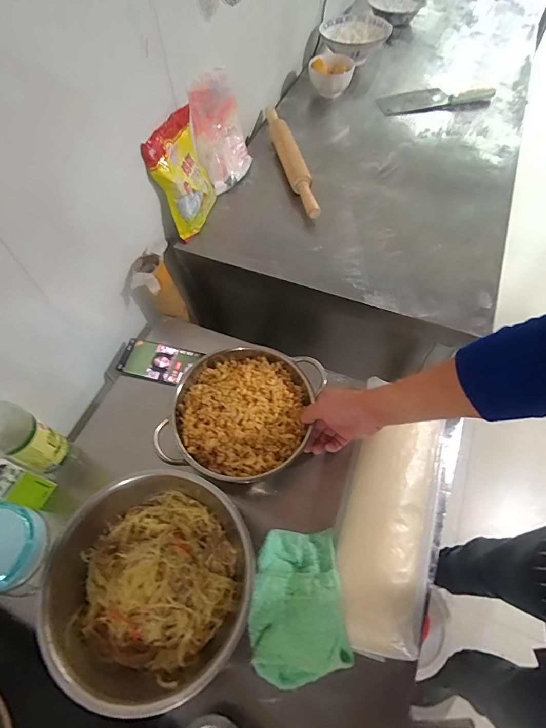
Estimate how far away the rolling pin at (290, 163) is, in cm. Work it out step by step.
Edge pixels: (267, 107), (317, 218)
Physical size across the line of sight ≈ 26.6 cm
Size in the image = sqrt((317 - 267)^2 + (218 - 107)^2) = 122 px
Focal length ≈ 390 px
Depth = focal length * physical size / size in the image = 390 * 26.6 / 122 = 85.0 cm
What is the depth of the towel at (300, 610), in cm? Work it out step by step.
Edge pixels: (277, 529), (302, 686)
Physical size across the line of sight ≈ 20.5 cm
Size in the image = sqrt((302 - 277)^2 + (686 - 529)^2) = 159 px
Depth = focal length * physical size / size in the image = 390 * 20.5 / 159 = 50.3 cm
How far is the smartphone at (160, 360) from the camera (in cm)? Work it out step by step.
Edge pixels: (116, 368), (204, 353)
Physical size across the line of sight ≈ 16.3 cm
Size in the image = sqrt((204 - 116)^2 + (368 - 353)^2) = 89 px
Depth = focal length * physical size / size in the image = 390 * 16.3 / 89 = 71.4 cm
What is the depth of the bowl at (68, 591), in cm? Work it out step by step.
Edge pixels: (147, 472), (147, 719)
Physical size across the line of sight ≈ 30.5 cm
Size in the image = 719 - 472 = 247 px
Depth = focal length * physical size / size in the image = 390 * 30.5 / 247 = 48.2 cm
